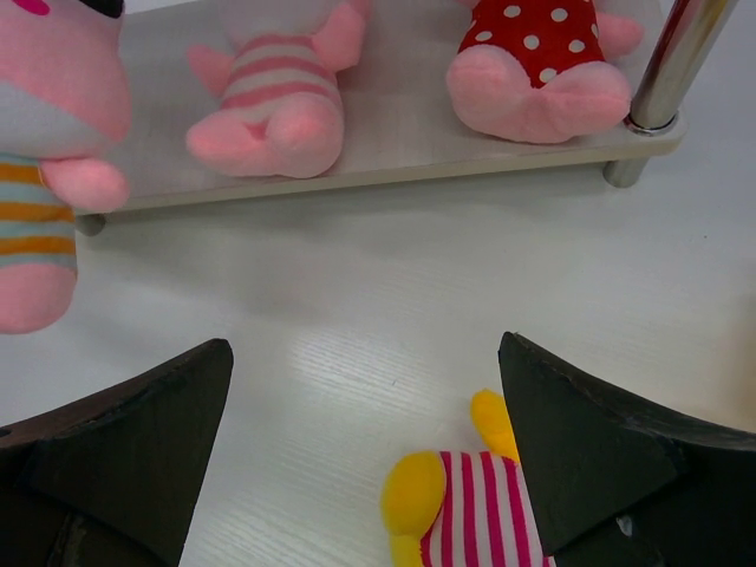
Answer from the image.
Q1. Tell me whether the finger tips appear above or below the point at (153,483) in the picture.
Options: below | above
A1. above

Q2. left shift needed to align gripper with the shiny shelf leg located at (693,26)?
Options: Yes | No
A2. No

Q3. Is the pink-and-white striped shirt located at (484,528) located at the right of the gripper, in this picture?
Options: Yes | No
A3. Yes

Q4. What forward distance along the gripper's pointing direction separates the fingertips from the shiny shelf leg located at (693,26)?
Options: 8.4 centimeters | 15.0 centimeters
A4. 15.0 centimeters

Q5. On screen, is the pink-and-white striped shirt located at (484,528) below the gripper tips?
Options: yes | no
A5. yes

